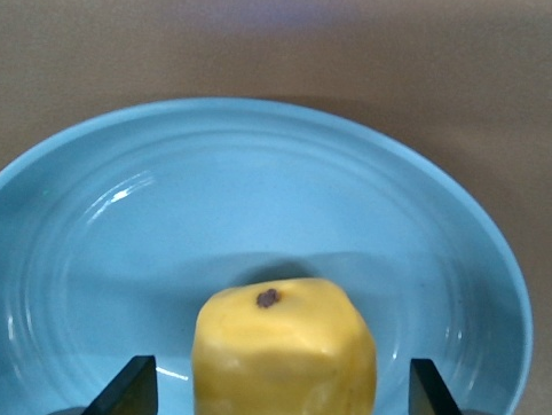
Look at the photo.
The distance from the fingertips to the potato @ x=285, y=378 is 45mm.
